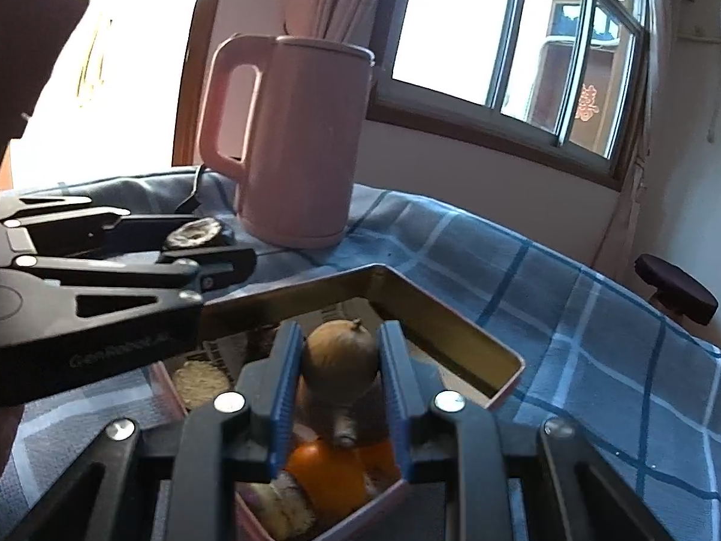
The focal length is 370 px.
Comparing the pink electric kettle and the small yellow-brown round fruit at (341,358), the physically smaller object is the small yellow-brown round fruit.
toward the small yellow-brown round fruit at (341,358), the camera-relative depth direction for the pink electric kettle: closer
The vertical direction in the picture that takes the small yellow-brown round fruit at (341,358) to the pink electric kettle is up.
